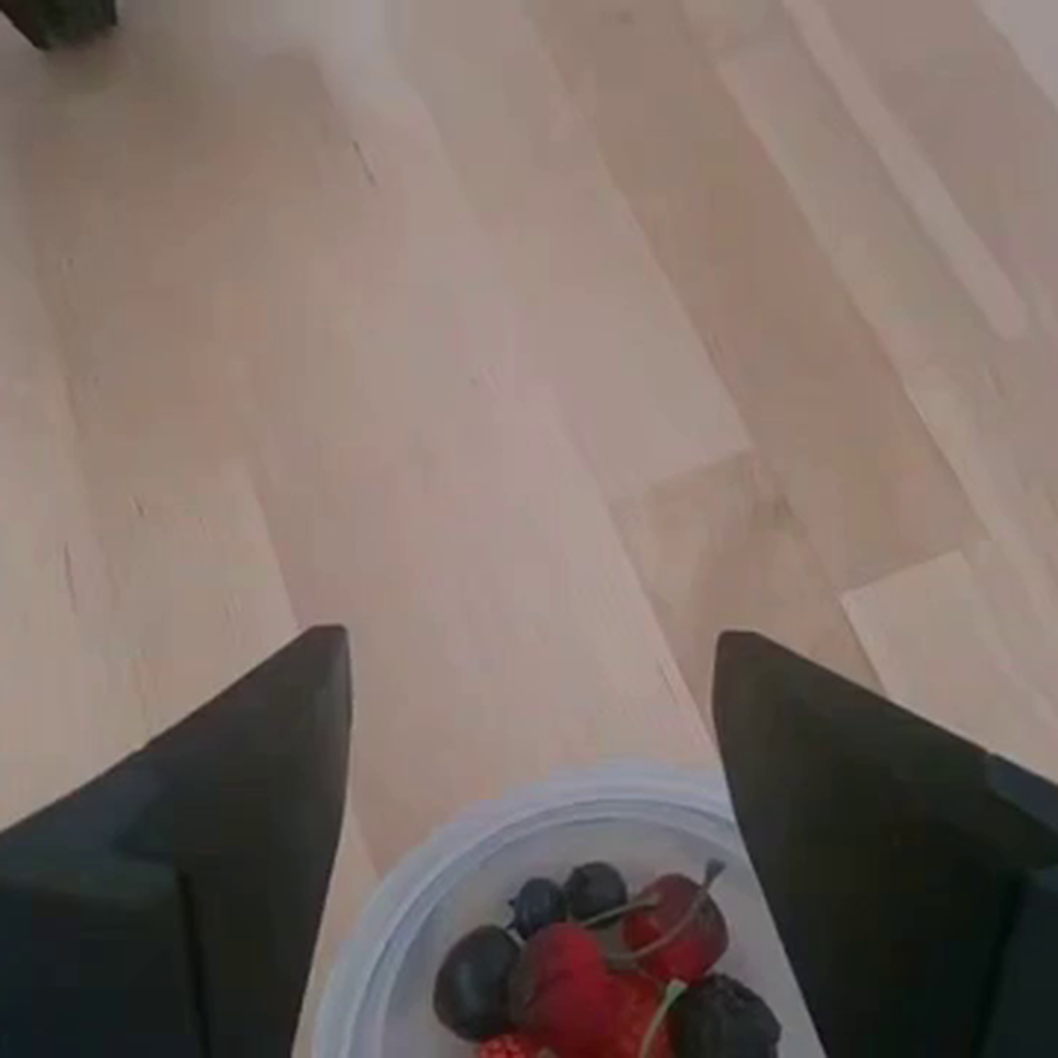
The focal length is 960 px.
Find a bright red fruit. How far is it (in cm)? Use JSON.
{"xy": [674, 930], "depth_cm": 21.1}
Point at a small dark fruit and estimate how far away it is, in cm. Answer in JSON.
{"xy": [595, 886], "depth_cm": 22.4}
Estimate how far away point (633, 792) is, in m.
0.181
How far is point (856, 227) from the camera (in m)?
0.293
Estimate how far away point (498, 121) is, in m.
0.317
